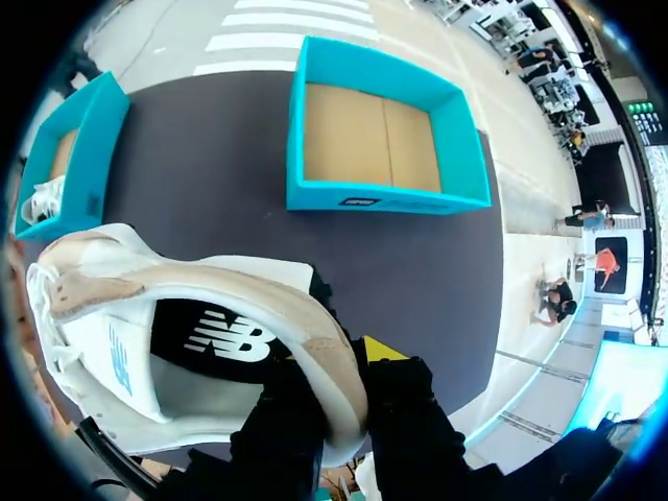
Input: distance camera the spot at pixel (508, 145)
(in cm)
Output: 204.0 centimeters.
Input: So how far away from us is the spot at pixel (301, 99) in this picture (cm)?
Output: 22.9 centimeters.
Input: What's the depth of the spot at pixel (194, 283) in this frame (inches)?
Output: 2.7 inches.
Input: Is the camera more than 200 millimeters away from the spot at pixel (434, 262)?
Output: Yes.
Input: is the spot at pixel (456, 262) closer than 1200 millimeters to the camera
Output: Yes.
